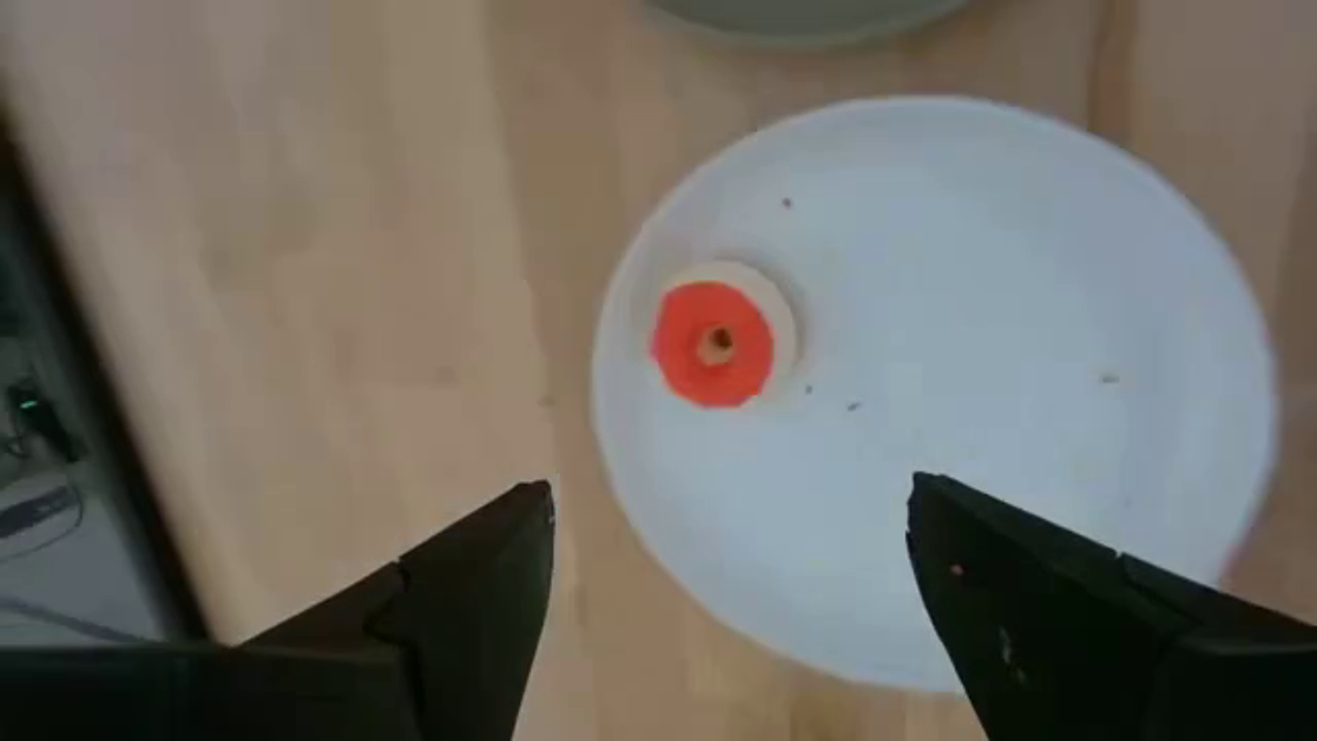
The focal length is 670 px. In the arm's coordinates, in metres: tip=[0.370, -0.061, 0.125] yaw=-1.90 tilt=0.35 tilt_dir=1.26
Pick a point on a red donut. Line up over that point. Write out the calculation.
Red donut: pixel (717, 342)
Where the gripper would land: (827, 310)
Offset right in the picture: about -0.034 m
Offset up in the picture: about -0.012 m
Picture right, in the arm's axes = (cos(yaw), sin(yaw)) = (cos(-1.90), sin(-1.90)) = (-0.323, -0.946)
Picture up, in the arm's axes = (-sin(yaw), cos(yaw)) = (0.946, -0.323)
Move = offset right * picture right + offset up * picture up = -0.034 * (-0.323, -0.946) + (-0.012) * (0.946, -0.323) = (0.000, 0.036) m
Target = tip + move = (0.370, -0.061) + (0.000, 0.036) = (0.370, -0.025) m
Length of the move = sqrt(0.000^2 + 0.036^2) = 0.036 m
Lined up before moving (within 0.02 m)? 0.036 >= 0.02, so no
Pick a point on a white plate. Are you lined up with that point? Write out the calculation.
White plate: pixel (988, 309)
Where the gripper would land: (827, 310)
Offset right in the picture: about 0.049 m
Offset up in the picture: about 0.004 m
Picture right, in the arm's axes = (cos(yaw), sin(yaw)) = (cos(-1.90), sin(-1.90)) = (-0.323, -0.946)
Picture up, in the arm's axes = (-sin(yaw), cos(yaw)) = (0.946, -0.323)
Move = offset right * picture right + offset up * picture up = 0.049 * (-0.323, -0.946) + 0.004 * (0.946, -0.323) = (-0.012, -0.048) m
Target = tip + move = (0.370, -0.061) + (-0.012, -0.048) = (0.358, -0.109) m
Length of the move = sqrt((-0.012)^2 + (-0.048)^2) = 0.049 m
Lined up (within 0.02 m)? 0.049 >= 0.02, so no
